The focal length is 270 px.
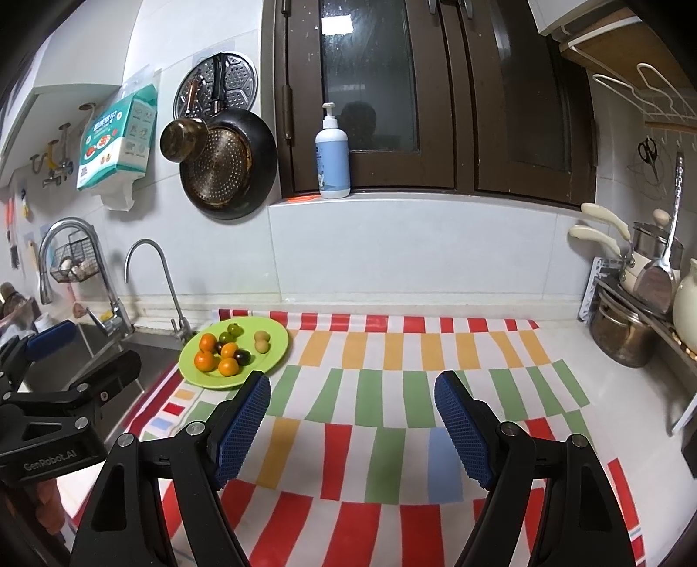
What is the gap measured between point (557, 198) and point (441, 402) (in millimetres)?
628

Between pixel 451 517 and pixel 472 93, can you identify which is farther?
pixel 472 93

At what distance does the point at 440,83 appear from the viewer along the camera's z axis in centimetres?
39.1

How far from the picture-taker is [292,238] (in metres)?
0.51

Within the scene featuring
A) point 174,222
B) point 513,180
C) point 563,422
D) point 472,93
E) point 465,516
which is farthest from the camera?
point 174,222

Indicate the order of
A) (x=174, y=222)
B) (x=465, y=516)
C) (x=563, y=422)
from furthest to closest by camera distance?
(x=174, y=222) → (x=563, y=422) → (x=465, y=516)

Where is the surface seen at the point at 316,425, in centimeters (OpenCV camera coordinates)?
(-4.8, 16.7, 33.0)

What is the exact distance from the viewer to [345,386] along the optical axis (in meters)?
0.40

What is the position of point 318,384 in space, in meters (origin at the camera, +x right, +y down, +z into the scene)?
(-0.054, 0.131, 0.402)

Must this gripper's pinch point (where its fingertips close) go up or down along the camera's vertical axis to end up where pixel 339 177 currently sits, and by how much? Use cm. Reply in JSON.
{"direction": "up", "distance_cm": 26.2}

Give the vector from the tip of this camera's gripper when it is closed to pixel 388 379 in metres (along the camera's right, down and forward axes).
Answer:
(0.055, 0.087, 0.277)

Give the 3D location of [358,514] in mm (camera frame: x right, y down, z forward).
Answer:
(6, 222, 213)

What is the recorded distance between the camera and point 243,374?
1.332 ft

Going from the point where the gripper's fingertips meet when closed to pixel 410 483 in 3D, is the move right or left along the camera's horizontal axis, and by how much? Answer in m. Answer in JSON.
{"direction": "right", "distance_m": 0.063}

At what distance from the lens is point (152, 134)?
1.341 ft

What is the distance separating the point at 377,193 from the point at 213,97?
15.54 inches

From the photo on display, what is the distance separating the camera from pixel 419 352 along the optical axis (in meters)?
0.46

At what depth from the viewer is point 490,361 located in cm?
41.7

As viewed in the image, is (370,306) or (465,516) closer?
(465,516)

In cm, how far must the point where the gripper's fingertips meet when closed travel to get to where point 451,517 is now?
22.5

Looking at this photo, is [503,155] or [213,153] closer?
[213,153]

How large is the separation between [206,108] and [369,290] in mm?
518

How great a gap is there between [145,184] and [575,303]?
1.09m

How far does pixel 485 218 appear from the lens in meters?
0.45

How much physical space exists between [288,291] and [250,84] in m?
0.45

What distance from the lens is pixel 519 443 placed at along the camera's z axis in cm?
6.4

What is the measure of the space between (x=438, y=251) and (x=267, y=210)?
340 mm
